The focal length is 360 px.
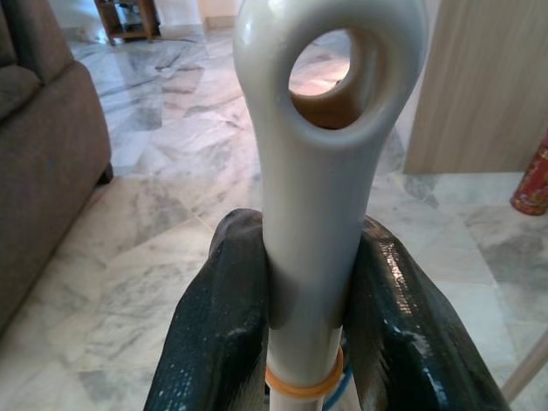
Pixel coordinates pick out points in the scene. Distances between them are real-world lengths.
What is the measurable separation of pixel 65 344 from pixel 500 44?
1.398m

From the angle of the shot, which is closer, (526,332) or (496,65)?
(526,332)

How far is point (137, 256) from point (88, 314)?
0.202m

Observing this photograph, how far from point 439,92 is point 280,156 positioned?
116.5 cm

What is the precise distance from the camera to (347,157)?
0.059 metres

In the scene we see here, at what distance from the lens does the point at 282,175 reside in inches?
2.43

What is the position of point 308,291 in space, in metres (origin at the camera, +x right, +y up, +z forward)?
(0.007, -0.018, 0.074)

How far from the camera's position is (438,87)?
41.32 inches

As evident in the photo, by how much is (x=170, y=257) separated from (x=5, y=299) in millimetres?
398

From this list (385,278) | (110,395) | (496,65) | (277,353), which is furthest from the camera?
(496,65)

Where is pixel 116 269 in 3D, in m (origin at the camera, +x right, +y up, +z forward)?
(-0.463, -0.187, 1.039)

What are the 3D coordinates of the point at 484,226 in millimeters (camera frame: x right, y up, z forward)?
(633, -63, 1055)

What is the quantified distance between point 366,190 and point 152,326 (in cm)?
95.5

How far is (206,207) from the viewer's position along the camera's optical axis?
3.947 ft

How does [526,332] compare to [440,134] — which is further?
[440,134]

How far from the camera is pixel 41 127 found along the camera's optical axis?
0.913 metres

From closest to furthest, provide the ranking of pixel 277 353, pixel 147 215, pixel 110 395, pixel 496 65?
1. pixel 277 353
2. pixel 110 395
3. pixel 496 65
4. pixel 147 215

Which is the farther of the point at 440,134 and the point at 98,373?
the point at 440,134

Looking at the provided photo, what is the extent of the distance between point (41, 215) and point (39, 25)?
49.8cm

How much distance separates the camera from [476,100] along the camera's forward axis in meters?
1.068

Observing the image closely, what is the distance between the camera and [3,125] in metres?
0.831

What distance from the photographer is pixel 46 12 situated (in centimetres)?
95.1

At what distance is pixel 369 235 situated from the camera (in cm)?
7.6
